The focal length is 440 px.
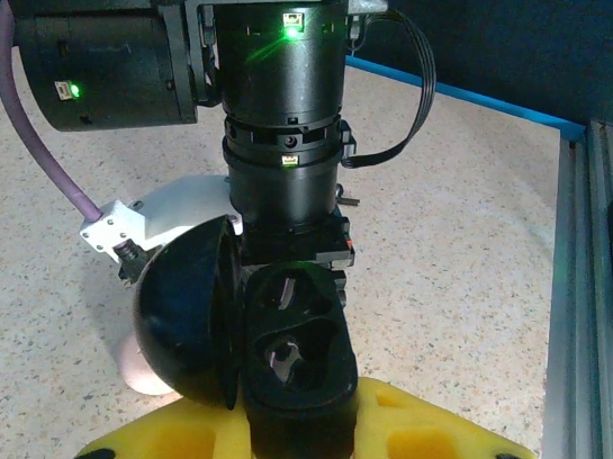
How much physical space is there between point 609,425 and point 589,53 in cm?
50.5

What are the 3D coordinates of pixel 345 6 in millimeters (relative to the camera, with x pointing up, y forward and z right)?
(87, 173, 15)

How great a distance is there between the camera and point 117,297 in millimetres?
307

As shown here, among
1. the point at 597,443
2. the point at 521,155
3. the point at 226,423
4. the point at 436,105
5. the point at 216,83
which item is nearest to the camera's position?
the point at 226,423

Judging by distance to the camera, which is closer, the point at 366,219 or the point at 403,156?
the point at 366,219

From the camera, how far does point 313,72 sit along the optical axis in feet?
0.589

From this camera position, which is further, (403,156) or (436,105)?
(436,105)

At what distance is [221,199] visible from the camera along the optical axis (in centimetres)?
23.4

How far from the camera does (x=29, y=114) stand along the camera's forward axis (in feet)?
1.541

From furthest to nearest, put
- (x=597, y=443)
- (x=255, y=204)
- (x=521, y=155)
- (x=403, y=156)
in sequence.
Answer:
1. (x=521, y=155)
2. (x=403, y=156)
3. (x=597, y=443)
4. (x=255, y=204)

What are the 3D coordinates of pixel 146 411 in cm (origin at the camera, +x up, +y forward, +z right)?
(-10.5, 24.6, -9.2)

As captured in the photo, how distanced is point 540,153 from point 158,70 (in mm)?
506

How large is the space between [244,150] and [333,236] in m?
0.061

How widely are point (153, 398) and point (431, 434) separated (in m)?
0.227

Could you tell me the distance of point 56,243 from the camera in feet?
1.105

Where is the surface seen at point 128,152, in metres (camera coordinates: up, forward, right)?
(0.077, 0.439, -0.179)

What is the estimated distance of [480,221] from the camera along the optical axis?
1.391 feet

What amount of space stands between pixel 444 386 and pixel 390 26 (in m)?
0.566

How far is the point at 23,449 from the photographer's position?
0.226 metres

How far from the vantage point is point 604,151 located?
56.5 cm

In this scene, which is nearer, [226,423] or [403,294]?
[226,423]

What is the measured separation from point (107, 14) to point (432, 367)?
271 mm

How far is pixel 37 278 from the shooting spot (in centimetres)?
31.0
